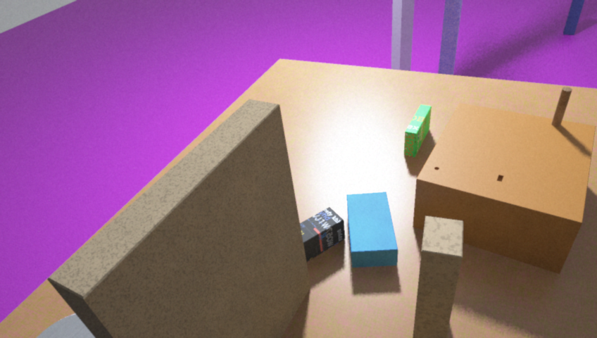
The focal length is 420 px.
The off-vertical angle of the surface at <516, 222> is 0°.
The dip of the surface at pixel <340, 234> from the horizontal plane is 90°.
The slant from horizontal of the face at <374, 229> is 0°.
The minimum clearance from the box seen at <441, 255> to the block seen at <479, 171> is 9cm.
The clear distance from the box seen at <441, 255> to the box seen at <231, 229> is 11cm.
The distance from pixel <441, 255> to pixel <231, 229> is 15cm.
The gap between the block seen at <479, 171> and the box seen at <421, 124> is 4cm.
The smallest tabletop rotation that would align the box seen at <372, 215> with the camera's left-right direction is 88°.
